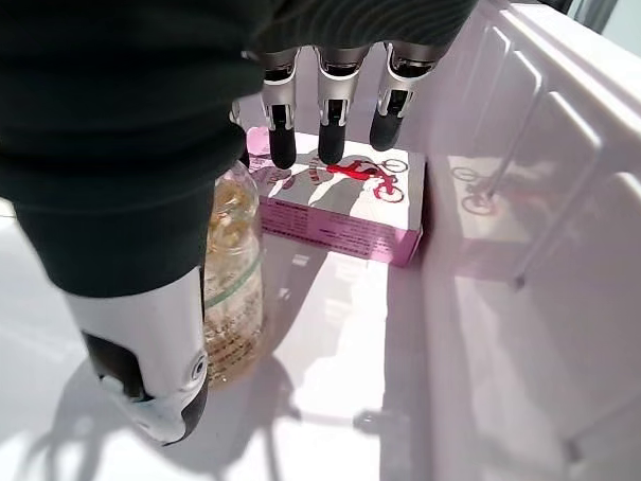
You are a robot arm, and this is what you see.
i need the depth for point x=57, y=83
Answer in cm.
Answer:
3.7 cm
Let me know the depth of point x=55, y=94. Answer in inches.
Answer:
1.5 in
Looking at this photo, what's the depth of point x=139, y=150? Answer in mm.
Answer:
44 mm
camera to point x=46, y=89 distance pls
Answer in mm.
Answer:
37 mm
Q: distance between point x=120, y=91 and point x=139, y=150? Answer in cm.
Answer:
0.8 cm
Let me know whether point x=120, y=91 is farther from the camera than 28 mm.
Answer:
yes
